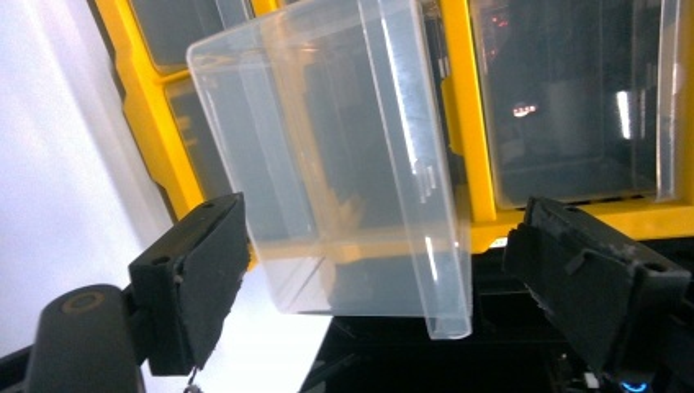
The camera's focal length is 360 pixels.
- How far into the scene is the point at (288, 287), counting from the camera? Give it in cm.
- The depth is 15.9 cm.
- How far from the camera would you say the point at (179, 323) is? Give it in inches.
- The point at (179, 323) sits about 2.6 in away.
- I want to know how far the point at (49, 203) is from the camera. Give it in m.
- Maybe 0.185 m.
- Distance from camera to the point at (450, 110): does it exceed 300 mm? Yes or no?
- no
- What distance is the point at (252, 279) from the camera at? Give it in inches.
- Looks like 13.4 in.
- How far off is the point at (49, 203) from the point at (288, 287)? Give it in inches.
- They're about 5.4 in apart.
